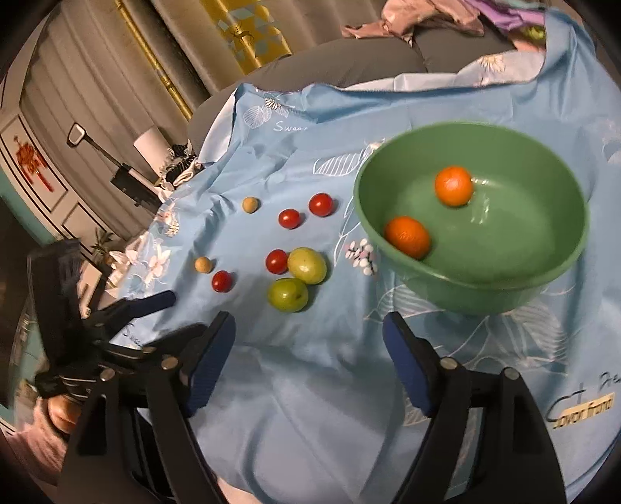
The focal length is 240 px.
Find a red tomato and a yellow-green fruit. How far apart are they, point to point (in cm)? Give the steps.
Red tomato: pixel (322, 205), depth ~ 29.0 cm
Yellow-green fruit: pixel (305, 263), depth ~ 22.7 cm
Offset in the image plane ~ 7.1 cm
Depth offset = 29.0 - 22.7 = 6.3 cm
Total distance = sqrt(offset in the image plane**2 + depth offset**2) = sqrt(7.1**2 + 6.3**2) = 9.5 cm
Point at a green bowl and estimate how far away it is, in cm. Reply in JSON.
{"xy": [516, 237], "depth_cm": 16.9}
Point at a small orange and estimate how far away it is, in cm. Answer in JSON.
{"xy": [404, 232], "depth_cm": 19.1}
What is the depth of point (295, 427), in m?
0.133
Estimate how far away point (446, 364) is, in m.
0.068
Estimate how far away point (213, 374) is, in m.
0.076
